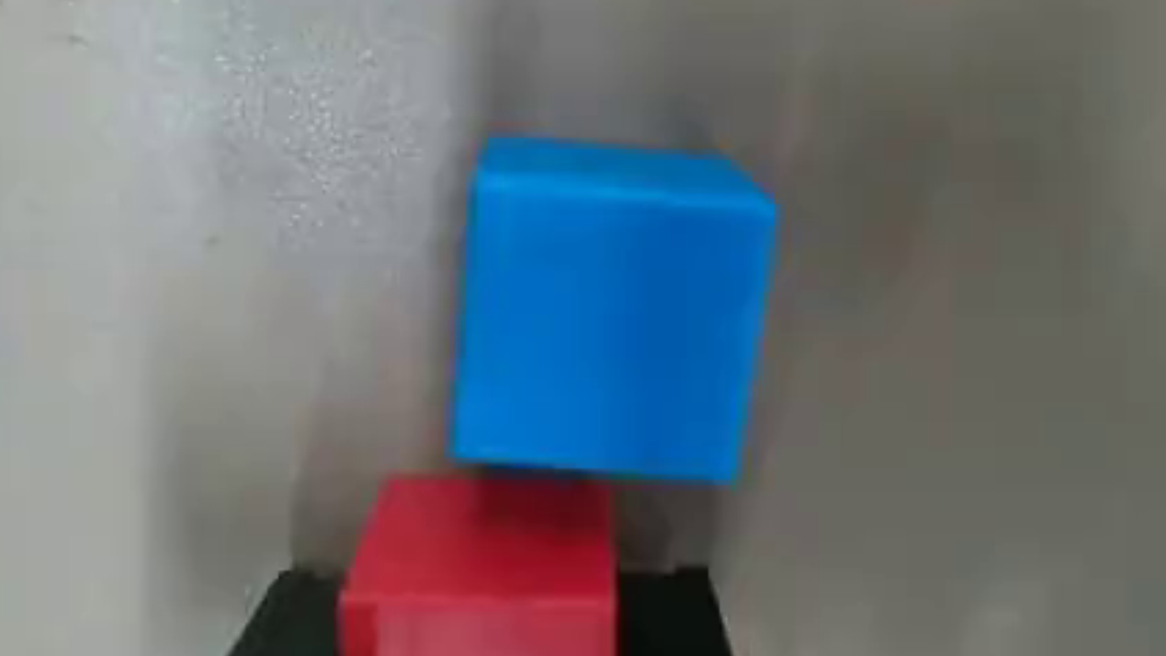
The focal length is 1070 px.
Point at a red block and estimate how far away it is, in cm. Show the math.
Position in the image: (478, 602)
Endpoints: (343, 651), (613, 651)
Size in the image = 613 - 343 = 270 px
Real size ≈ 3.2 cm
Distance = focal length · real size / size in the image = 1070 · 3.2 / 270 = 12.7 cm
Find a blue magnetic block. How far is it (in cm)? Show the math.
Position in the image: (618, 263)
Endpoints: (463, 296), (759, 326)
Size in the image = √((759 - 463)² + (326 - 296)²) = 298 px
Real size ≈ 3.5 cm
Distance = focal length · real size / size in the image = 1070 · 3.5 / 298 = 12.6 cm
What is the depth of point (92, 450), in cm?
16.4
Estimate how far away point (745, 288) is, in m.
0.125
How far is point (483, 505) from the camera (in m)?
0.151
